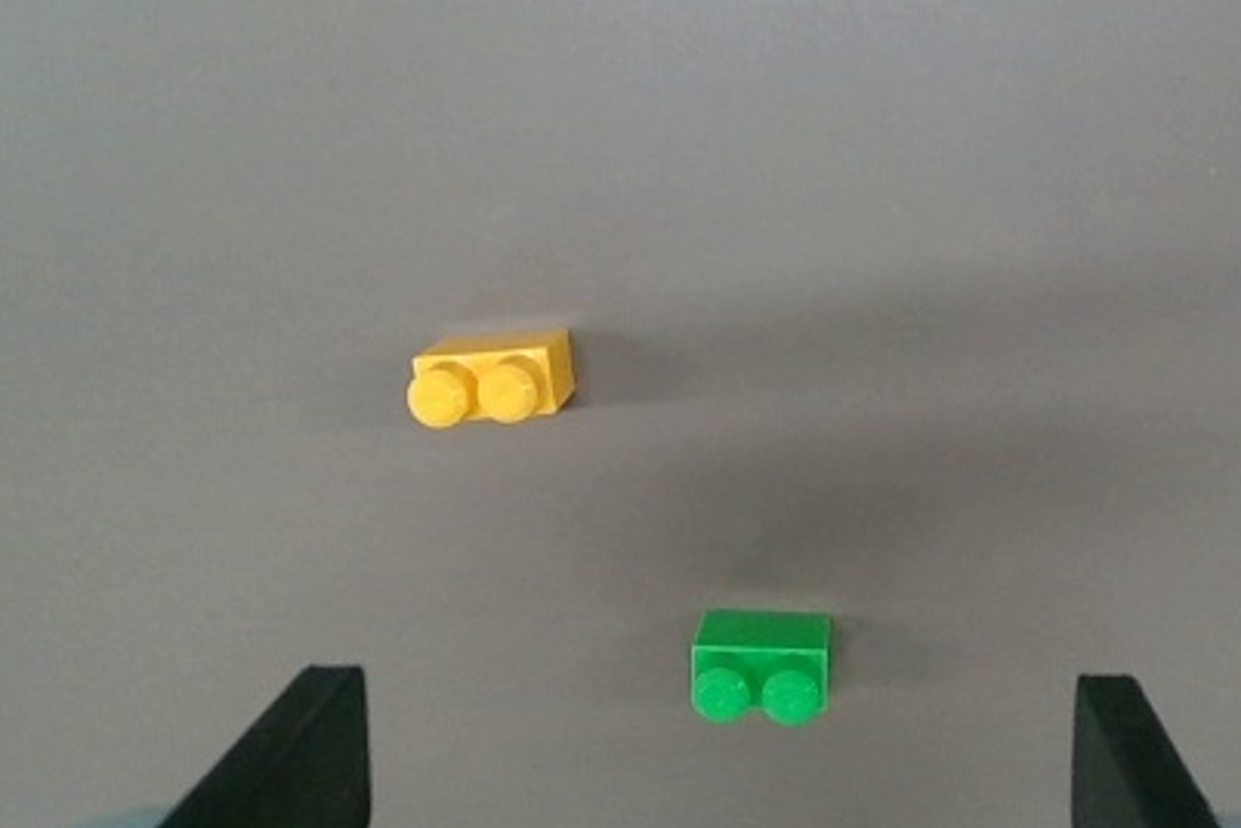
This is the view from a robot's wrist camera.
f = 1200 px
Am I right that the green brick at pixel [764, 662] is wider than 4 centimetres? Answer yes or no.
yes
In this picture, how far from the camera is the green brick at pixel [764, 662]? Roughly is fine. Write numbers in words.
fifty-five centimetres
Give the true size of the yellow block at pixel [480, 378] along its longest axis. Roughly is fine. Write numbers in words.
seven centimetres
